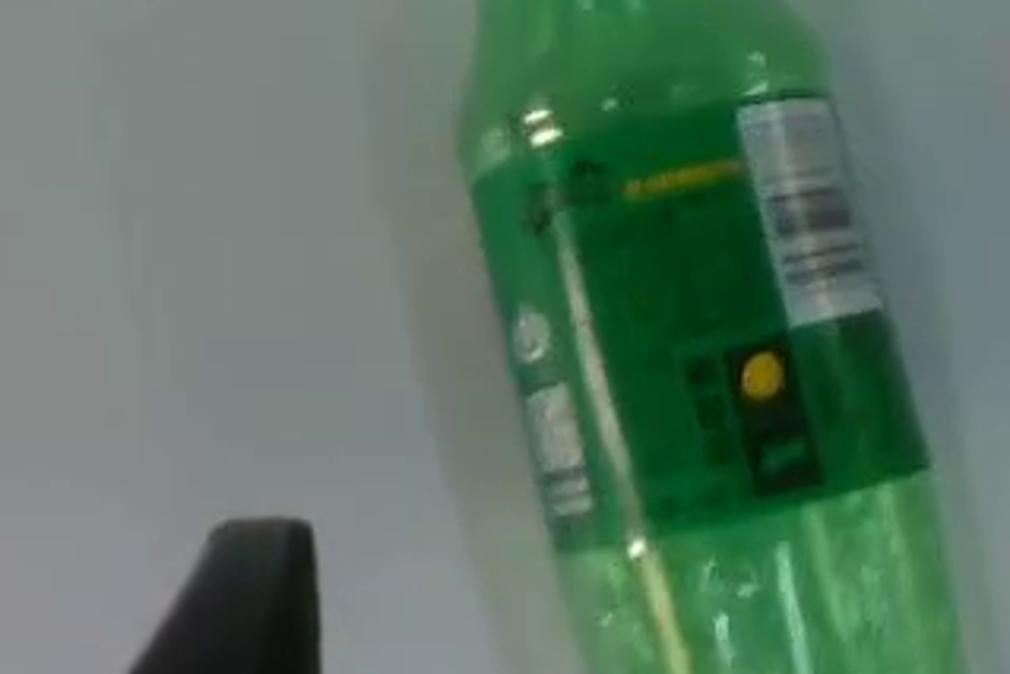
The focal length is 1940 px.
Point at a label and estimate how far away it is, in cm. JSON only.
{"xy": [704, 346], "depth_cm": 28.1}
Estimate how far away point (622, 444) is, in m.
0.282
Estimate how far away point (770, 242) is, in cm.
28.5
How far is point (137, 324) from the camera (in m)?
0.338
